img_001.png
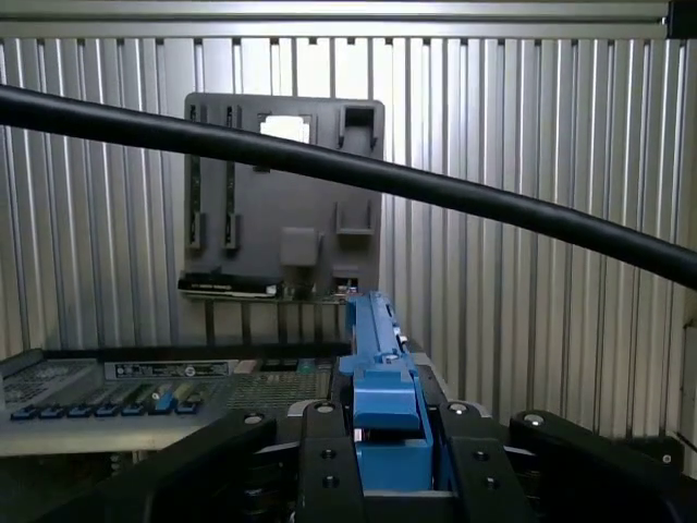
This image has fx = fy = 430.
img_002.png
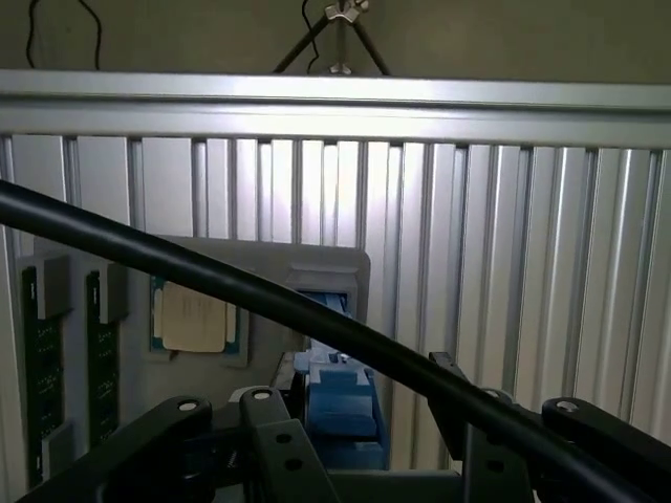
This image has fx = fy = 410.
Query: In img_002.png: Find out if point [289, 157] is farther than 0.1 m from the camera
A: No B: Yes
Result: B
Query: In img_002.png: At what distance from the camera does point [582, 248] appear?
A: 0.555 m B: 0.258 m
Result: B
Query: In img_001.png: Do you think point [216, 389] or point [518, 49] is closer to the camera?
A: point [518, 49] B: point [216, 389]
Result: B
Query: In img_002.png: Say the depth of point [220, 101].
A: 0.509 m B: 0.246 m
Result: B
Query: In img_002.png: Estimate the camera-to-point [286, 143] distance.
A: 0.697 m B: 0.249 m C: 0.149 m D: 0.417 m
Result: B
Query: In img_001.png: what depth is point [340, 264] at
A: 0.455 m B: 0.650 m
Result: A
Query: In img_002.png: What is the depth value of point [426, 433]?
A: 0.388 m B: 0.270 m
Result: B
